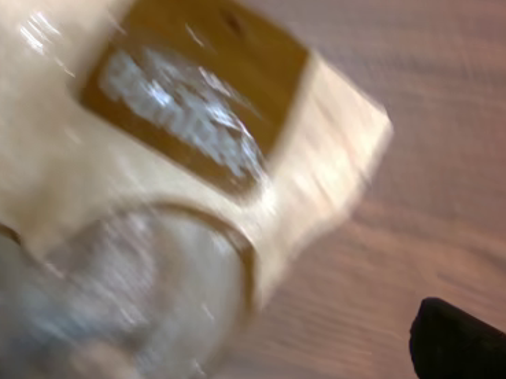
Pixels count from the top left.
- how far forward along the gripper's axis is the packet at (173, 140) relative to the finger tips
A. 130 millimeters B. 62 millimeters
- B.
